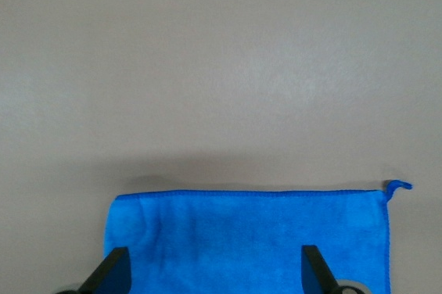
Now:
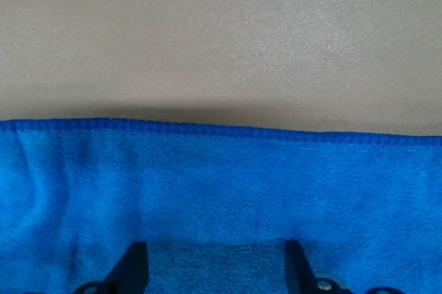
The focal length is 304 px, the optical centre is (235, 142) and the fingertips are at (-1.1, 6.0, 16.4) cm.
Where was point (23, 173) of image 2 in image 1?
[141, 218]
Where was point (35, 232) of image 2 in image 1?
[145, 247]
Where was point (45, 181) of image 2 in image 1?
[151, 221]
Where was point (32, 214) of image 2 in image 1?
[144, 238]
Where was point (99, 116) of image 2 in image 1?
[177, 189]
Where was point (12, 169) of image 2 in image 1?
[136, 216]
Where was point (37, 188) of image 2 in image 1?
[147, 225]
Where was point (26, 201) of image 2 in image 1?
[141, 231]
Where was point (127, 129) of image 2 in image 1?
[189, 194]
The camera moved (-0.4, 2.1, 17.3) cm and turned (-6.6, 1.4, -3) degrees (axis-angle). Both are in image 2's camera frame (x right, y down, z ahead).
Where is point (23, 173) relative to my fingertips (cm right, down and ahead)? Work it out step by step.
Match in image 1: (141, 218)
Lens distortion: small
With the camera's turn undone = (141, 218) rotated by (6.6, -1.4, 3) degrees = (132, 177)
Shift in x = 132 - 23 = 109 px
Pixels from centre = 132 - 235 = -103 px
Depth = (focal length * move right - pixels from centre * move ahead) / shift = (304 * (-0.4) - (-103) * 17.3) / 109 = (-121.6 - (-1781.9)) / 109 = 1660.3 / 109 = 15.2 cm
Right of the camera = (x - centre x) * depth / focal length = (23 - 235) * 15.2 / 304 = -10.6 cm
Down from the camera = (y - centre y) * depth / focal length = (173 - 142) * 15.2 / 304 = 1.6 cm
From the fingertips = (right, down, depth) - fingertips = (-10.6, 1.6, 15.2) - (-1.1, 6.0, 16.4) = (-9.5, -4.4, -1.2) cm
Would the fingertips close on that exact spot? no
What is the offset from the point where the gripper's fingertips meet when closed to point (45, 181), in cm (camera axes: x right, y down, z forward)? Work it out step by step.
Match in image 1: (151, 221)
Lens distortion: small
With the camera's turn undone = (151, 221) rotated by (6.6, -1.4, 3) degrees = (142, 180)
Shift in x = 142 - 45 = 97 px
Pixels from centre = 142 - 235 = -93 px
Depth = (focal length * move right - pixels from centre * move ahead) / shift = (304 * (-0.4) - (-93) * 17.3) / 97 = (-121.6 - (-1608.9)) / 97 = 1487.3 / 97 = 15.3 cm
Right of the camera ≈ -9.7 cm
Down from the camera ≈ 2.0 cm
From the fingertips = (right, down, depth) - fingertips = (-9.7, 2.0, 15.3) - (-1.1, 6.0, 16.4) = (-8.6, -4.0, -1.1) cm
Would the fingertips close on that exact spot? no
